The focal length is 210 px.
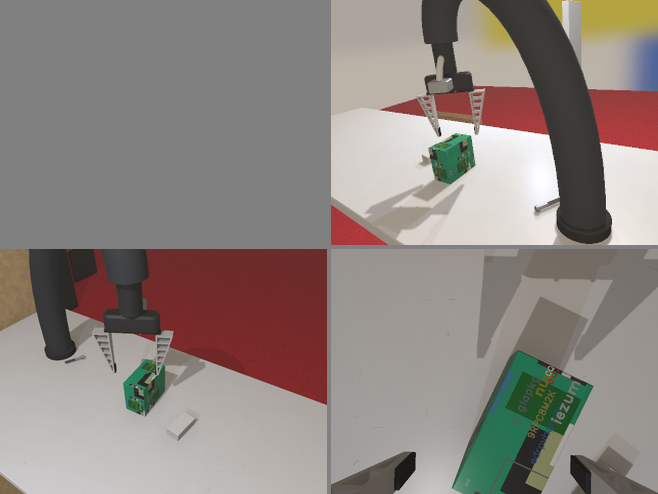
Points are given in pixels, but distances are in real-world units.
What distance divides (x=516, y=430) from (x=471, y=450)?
0.102 feet

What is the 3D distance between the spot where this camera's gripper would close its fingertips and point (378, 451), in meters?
0.162

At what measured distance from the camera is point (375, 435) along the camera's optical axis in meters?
0.222

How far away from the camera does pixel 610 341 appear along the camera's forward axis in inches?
8.62

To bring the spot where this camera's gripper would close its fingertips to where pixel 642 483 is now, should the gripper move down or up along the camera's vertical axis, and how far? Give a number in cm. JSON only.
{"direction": "down", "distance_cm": 6.7}

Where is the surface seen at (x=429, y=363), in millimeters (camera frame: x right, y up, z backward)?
(-69, 8, -221)

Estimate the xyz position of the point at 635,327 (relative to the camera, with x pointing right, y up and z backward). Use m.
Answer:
(0.148, 0.047, -0.219)

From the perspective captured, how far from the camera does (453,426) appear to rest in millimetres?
221

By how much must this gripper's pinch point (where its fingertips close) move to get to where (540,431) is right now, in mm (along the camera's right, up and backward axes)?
(30, 15, -12)

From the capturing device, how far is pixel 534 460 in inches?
5.24

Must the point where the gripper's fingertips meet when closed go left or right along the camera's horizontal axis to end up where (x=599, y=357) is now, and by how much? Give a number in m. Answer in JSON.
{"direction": "right", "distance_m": 0.111}

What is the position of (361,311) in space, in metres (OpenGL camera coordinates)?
(-0.141, 0.063, -0.220)

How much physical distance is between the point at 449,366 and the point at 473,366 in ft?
0.085

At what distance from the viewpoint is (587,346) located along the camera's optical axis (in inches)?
8.63

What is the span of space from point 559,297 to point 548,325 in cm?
3.2

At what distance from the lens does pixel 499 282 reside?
0.219 m

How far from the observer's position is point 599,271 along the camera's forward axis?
218mm

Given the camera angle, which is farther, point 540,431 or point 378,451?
point 378,451

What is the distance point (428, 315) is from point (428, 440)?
13.2 cm

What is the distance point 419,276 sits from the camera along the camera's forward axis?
0.219m

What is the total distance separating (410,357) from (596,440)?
8.51 inches

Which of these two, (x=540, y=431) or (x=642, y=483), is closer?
(x=540, y=431)

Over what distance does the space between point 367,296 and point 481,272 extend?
0.403ft

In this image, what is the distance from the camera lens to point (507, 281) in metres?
0.219

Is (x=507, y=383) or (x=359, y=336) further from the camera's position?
(x=359, y=336)
